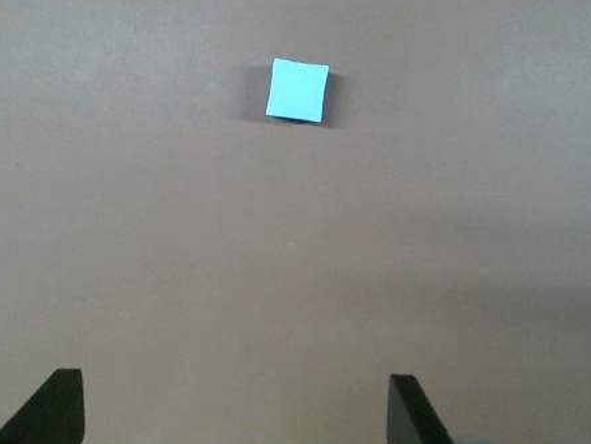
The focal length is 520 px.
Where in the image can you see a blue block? (297, 90)
